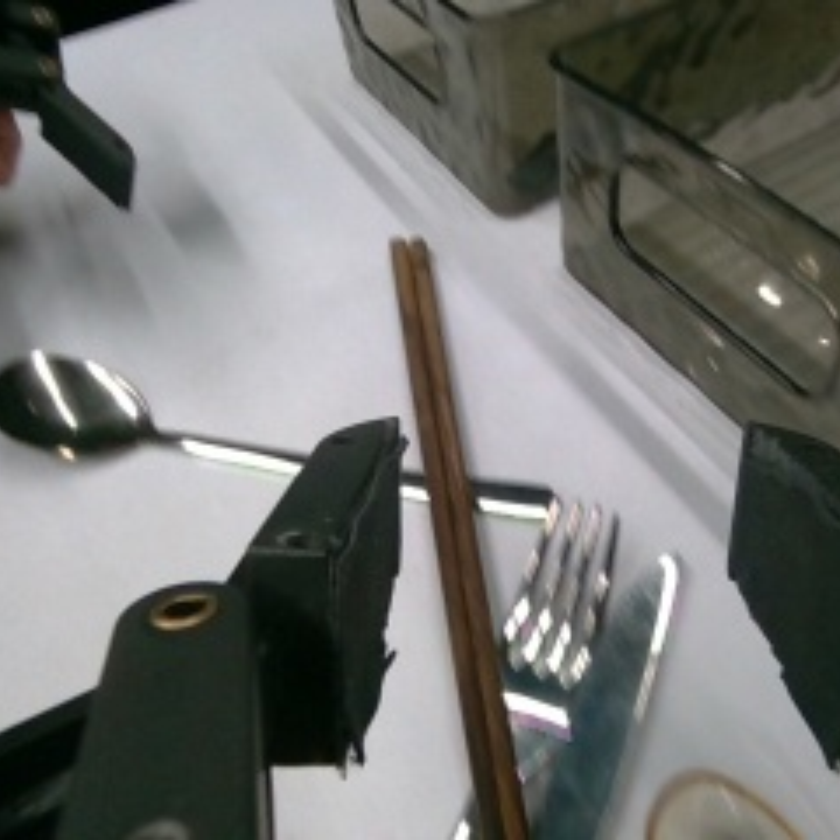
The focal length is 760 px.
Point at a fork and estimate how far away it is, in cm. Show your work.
Pixel: (551, 621)
Opposite edges: (501, 630), (588, 655)
Apparent size = √((588 − 501)² + (655 − 630)²) = 91 px
True size ≈ 2.3 cm
Distance from the camera = focal length × true size ÷ apparent size = 760 × 2.3 ÷ 91 = 19.2 cm
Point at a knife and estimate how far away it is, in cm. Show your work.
Pixel: (610, 708)
Opposite edges: (582, 689), (642, 710)
Apparent size = √((642 − 582)² + (710 − 689)²) = 64 px
True size ≈ 1.4 cm
Distance from the camera = focal length × true size ÷ apparent size = 760 × 1.4 ÷ 64 = 16.6 cm
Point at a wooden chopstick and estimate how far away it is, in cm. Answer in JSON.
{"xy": [453, 526], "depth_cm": 20.3}
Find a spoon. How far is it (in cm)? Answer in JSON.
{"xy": [64, 404], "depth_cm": 23.9}
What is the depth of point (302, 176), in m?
0.327
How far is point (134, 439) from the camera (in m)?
0.241
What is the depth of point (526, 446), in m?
0.226
